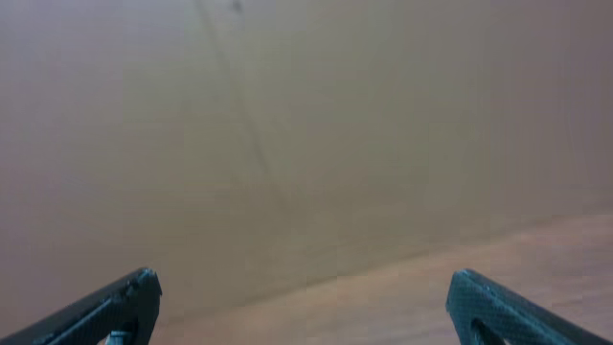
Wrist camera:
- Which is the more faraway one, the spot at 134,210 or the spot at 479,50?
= spot at 134,210
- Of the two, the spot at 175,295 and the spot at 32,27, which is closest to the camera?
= spot at 32,27
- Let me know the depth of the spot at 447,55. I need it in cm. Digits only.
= 47.4
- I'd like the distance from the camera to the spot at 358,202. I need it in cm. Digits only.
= 56.7
